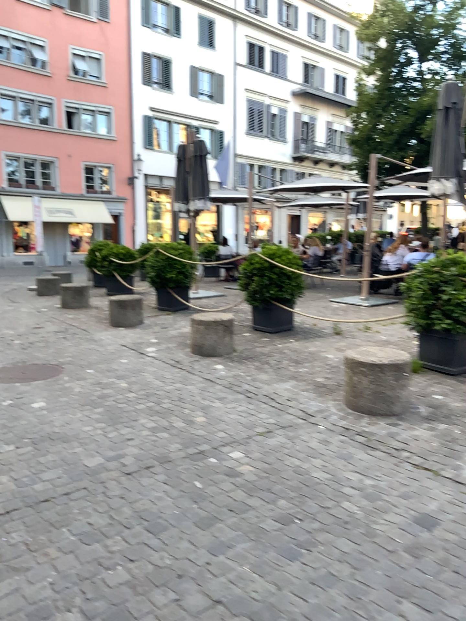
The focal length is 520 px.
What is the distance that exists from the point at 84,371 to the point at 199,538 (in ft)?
9.97

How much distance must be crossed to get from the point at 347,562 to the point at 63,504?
53.5 inches

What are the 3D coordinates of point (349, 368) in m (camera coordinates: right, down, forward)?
(0.88, 0.49, 3.90)

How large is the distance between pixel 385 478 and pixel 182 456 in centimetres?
117

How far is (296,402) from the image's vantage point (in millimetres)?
4172

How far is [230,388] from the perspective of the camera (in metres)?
4.56

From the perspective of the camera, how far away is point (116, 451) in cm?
314

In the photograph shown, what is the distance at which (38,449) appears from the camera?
3.16 m

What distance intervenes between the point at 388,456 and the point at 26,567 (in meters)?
2.08

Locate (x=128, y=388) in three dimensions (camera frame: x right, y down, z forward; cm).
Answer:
(-89, 73, 447)

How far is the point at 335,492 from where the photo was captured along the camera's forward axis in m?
2.68

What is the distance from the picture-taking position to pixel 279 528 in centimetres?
233

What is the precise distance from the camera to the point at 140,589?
1.92 metres

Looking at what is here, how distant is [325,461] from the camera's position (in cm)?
307

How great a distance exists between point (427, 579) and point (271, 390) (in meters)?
2.57

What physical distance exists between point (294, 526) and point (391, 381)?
1.79m

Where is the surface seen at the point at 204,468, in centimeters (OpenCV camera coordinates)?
(-16, 93, 294)

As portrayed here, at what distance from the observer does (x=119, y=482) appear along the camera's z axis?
275 centimetres
